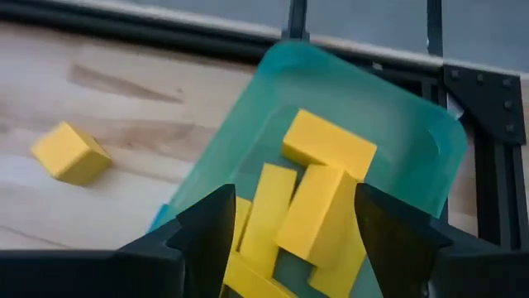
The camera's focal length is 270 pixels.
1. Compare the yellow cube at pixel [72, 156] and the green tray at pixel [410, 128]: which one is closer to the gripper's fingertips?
green tray
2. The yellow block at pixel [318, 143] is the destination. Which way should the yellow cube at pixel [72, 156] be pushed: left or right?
right
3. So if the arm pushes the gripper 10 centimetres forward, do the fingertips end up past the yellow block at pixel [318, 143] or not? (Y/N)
Y.
